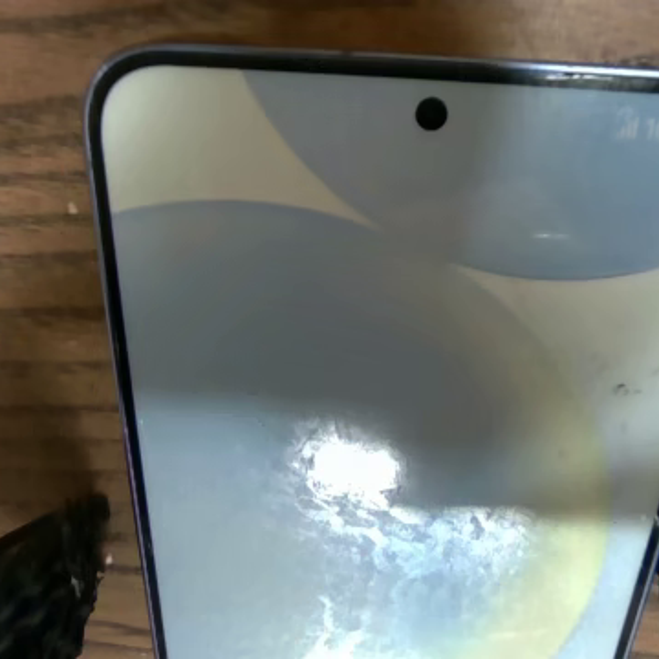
Operator: Can you tell me the distance from the gripper's fingers to the phone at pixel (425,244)? (Unit: centimeters)
Robot: 5.0
